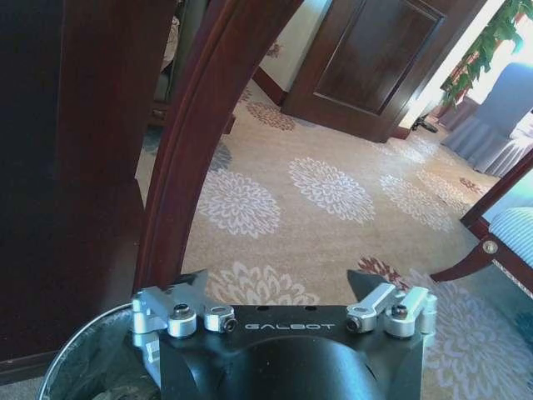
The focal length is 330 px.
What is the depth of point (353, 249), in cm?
116.9
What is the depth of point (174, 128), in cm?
37.3
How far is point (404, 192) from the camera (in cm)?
177.4
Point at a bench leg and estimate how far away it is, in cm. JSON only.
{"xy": [481, 256], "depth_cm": 107.2}
